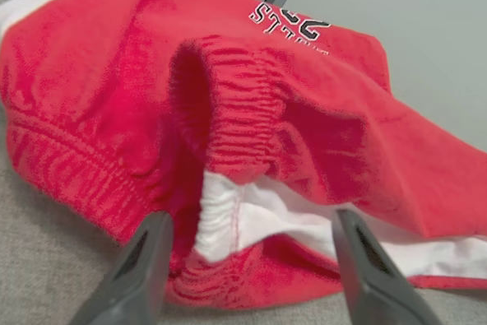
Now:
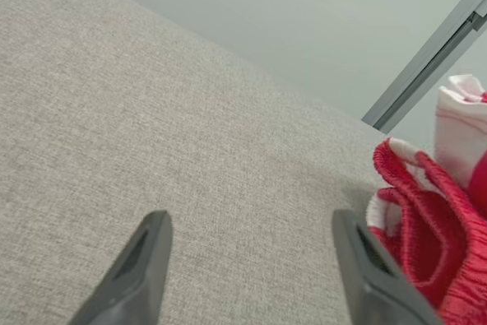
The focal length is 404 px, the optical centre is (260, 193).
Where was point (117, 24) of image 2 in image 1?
out of view
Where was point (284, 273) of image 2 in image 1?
hidden
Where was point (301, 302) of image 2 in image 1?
hidden
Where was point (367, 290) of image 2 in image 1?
on the gripper
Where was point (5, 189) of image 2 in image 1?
out of view
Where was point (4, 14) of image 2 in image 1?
out of view
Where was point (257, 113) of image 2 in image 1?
out of view
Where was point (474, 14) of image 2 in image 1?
out of view
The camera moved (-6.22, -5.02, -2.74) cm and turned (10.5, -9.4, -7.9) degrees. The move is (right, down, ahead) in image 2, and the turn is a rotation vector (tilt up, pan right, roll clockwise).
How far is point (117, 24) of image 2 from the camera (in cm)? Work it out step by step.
In image 1: out of view, so can't triangulate
Depth ≈ 28.7 cm
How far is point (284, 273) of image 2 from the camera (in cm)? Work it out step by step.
In image 1: hidden, so can't triangulate
Depth ≈ 18.8 cm
